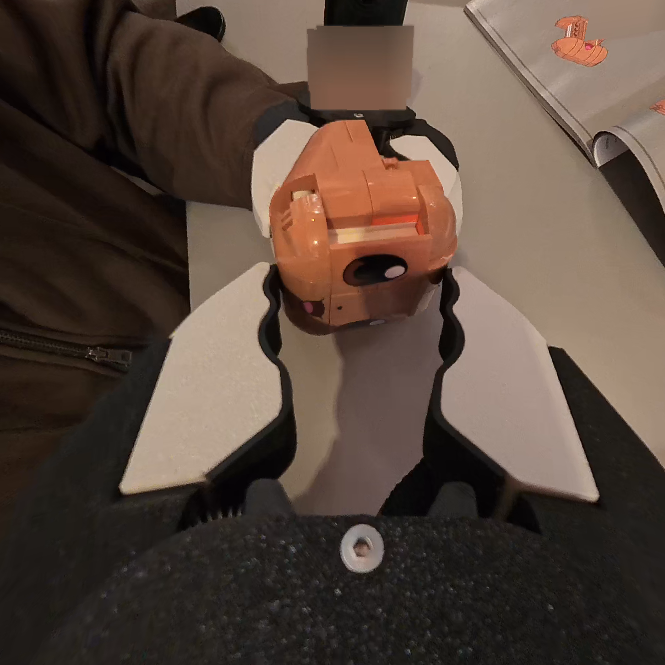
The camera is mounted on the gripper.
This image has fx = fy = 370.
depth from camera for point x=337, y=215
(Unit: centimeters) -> Estimated at 11.1 centimeters.
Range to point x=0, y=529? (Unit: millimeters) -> Its depth is about 252 millimeters.
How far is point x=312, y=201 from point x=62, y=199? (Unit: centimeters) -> Somewhere around 28.3 centimeters.
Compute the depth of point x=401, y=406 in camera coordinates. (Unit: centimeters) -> 30.7 centimeters, roughly.
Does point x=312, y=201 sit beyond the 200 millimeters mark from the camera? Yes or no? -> No.
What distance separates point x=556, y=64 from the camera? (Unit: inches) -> Depth: 10.4 inches.
